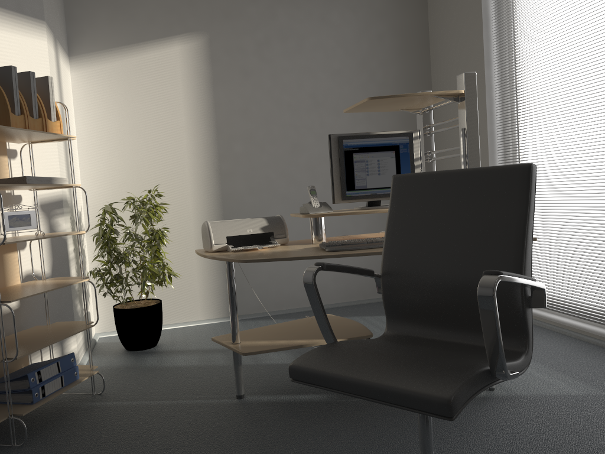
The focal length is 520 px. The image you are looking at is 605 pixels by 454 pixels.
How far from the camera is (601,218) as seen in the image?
127 inches

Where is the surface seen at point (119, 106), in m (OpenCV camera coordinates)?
(-1.41, -0.93, 4.04)

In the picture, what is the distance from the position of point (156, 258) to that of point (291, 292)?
1226 millimetres

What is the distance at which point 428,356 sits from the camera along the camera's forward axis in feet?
4.66

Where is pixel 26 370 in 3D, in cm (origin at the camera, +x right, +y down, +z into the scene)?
(-135, 70, 256)

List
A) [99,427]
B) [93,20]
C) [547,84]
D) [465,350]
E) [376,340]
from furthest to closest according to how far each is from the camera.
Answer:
[93,20] → [547,84] → [99,427] → [376,340] → [465,350]

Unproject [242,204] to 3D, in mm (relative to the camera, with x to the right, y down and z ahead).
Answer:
(-494, -187, 4312)

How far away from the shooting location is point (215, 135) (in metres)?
4.23

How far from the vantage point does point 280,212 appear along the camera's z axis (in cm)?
439

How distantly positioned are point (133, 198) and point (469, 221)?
2792 millimetres

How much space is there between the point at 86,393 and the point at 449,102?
2.54 metres

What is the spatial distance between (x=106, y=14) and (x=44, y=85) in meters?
1.64

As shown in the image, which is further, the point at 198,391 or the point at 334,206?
the point at 334,206

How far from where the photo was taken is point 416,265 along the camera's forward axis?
172cm

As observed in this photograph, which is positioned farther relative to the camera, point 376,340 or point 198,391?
point 198,391

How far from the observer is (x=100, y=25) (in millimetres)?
3977

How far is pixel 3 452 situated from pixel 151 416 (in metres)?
0.61

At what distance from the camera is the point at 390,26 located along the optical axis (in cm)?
457

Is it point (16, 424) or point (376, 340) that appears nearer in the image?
point (376, 340)

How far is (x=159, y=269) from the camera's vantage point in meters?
3.79

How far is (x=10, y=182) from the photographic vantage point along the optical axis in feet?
8.02

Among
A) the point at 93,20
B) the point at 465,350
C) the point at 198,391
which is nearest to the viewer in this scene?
the point at 465,350

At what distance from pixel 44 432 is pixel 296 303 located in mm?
2387
